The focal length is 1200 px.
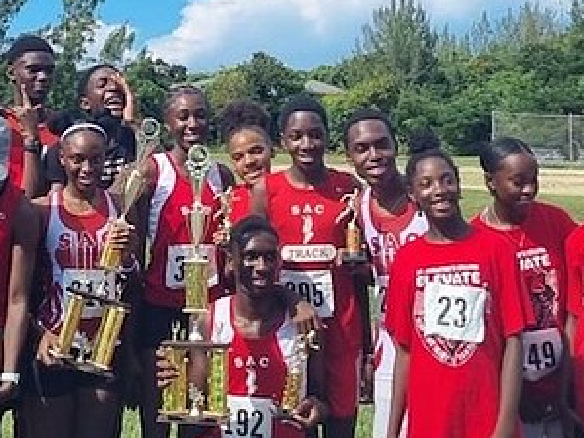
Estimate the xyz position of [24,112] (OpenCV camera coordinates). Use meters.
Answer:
(-1.33, -0.53, 5.90)

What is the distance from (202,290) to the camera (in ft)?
15.0

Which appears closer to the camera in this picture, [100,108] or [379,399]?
[379,399]

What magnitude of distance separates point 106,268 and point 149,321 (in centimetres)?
92

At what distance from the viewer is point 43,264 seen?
4.97 m

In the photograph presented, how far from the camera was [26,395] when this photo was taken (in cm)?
496

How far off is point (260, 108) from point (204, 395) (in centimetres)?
308

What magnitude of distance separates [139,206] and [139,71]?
23.4 m

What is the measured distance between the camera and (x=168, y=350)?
4.42 metres

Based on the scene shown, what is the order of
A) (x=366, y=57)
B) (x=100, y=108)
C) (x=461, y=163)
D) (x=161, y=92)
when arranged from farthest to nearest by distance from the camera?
1. (x=366, y=57)
2. (x=461, y=163)
3. (x=161, y=92)
4. (x=100, y=108)

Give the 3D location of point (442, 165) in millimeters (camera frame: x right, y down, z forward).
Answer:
(586, -211, 4796)

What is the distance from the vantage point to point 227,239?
518 centimetres

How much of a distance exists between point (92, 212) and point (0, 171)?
19.5 inches

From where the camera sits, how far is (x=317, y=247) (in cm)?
540

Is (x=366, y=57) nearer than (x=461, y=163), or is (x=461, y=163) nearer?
(x=461, y=163)

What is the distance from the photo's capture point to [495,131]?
151 feet

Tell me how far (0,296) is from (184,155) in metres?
1.56

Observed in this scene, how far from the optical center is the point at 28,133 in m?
5.79

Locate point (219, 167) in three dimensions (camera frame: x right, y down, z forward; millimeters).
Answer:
(-375, -268, 6234)

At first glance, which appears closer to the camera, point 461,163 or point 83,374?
point 83,374

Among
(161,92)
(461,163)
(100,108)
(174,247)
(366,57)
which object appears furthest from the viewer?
(366,57)

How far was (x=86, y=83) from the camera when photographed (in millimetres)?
6942

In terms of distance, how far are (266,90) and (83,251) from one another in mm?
43249
